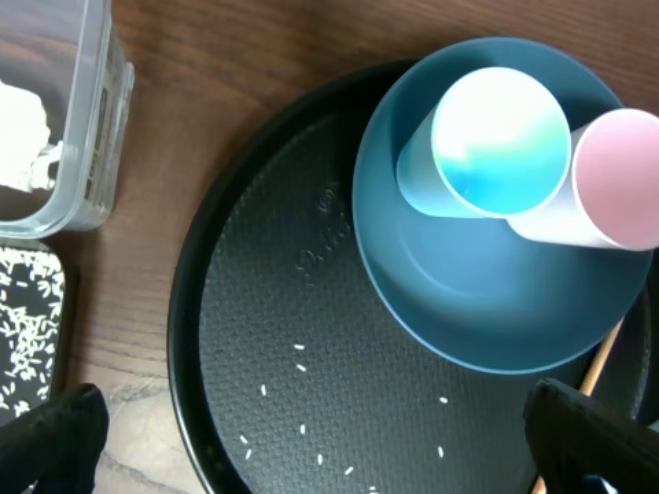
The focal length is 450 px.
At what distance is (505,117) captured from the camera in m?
0.249

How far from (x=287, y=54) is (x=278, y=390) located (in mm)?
219

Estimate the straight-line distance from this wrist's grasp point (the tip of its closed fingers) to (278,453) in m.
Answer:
0.207

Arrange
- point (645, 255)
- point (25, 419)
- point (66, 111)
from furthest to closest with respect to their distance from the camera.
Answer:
1. point (645, 255)
2. point (66, 111)
3. point (25, 419)

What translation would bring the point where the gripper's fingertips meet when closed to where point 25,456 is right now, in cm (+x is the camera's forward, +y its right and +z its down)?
(-2.7, -4.4, -0.1)

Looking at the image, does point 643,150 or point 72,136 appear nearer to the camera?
point 72,136

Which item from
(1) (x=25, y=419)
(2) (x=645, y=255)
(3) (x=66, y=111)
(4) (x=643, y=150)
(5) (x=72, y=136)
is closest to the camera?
(1) (x=25, y=419)

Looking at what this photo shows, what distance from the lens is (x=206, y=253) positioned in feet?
0.883

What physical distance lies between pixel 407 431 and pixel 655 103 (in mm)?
317

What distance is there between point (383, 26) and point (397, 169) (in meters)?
0.106

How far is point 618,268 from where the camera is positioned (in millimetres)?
290

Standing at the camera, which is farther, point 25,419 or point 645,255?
point 645,255

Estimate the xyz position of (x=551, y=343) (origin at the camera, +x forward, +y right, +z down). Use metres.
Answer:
(0.275, 0.136, 0.059)

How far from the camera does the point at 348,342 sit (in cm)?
29.1

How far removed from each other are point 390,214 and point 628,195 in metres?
0.131

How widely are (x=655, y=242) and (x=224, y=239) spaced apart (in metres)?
0.241

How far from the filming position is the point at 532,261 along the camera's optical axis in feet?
1.028

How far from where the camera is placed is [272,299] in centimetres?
28.2

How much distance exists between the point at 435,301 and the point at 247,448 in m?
0.152

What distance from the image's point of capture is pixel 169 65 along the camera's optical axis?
280 mm

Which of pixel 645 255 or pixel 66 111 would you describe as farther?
pixel 645 255

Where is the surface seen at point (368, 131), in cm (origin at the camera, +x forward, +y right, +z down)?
(26.3, 2.3, -6.8)

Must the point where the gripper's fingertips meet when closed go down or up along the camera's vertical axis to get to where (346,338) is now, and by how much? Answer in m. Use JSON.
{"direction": "down", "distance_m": 0.025}

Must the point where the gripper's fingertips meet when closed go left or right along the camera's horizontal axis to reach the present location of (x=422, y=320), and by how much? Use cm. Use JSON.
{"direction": "right", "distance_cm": 6.1}

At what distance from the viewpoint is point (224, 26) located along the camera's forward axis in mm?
288

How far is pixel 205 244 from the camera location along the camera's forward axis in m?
0.266

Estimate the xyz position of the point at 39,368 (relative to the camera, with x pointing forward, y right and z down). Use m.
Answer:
(0.249, -0.167, 0.070)
